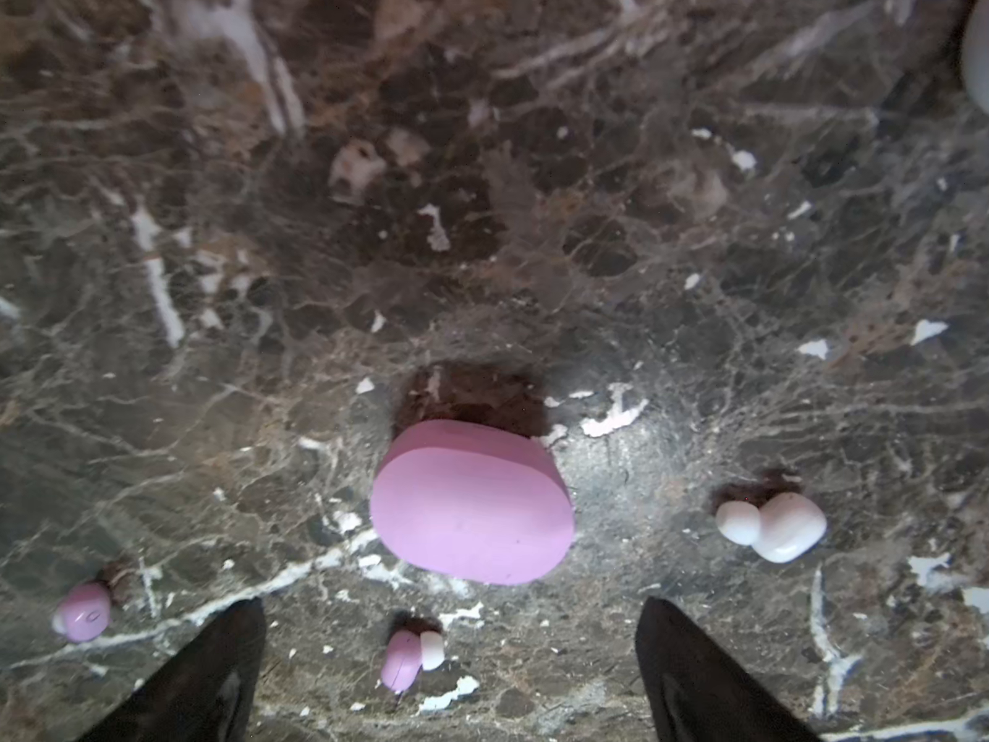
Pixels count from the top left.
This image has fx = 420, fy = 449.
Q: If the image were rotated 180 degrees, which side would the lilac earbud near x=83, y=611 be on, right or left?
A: right
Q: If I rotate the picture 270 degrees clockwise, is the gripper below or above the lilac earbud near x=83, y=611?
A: above
